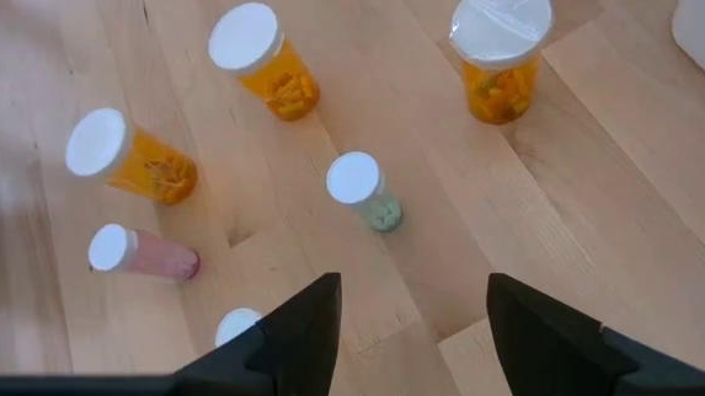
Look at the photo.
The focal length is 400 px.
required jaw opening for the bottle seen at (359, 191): 2 cm
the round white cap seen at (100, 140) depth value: 23 cm
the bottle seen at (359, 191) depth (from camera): 18 cm
